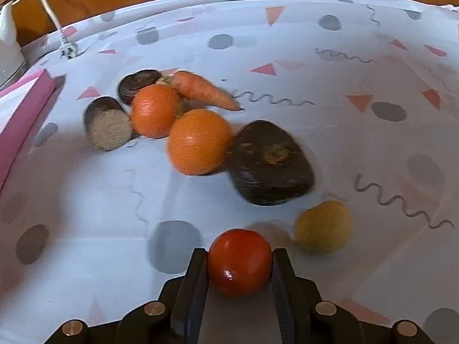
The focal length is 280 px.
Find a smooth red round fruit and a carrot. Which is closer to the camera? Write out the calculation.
Smooth red round fruit: at (240, 261), depth ≈ 10.8 cm
Carrot: at (205, 89), depth ≈ 19.7 cm
Compare the depths: 10.8 < 19.7
Closer: smooth red round fruit
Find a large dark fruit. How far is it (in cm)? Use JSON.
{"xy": [271, 163], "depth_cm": 14.1}
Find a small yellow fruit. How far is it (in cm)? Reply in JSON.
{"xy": [325, 227], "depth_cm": 12.0}
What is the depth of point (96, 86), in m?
0.261
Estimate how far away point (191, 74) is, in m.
0.193
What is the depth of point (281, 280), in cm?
9.6
